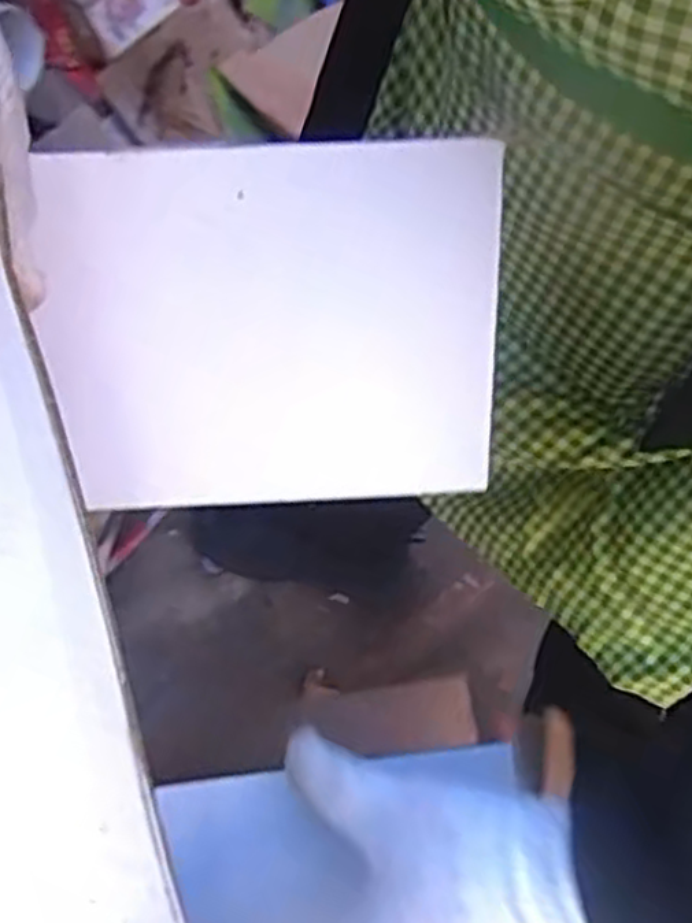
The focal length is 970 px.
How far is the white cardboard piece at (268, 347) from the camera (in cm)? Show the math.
Edges: (35, 323), (495, 323)
Actual span ≈ 17.3 cm
Span in pixels = 495 − 35 = 460 px
Depth = focal length × actual span / span in pixels = 970 × 17.3 / 460 = 36.5 cm
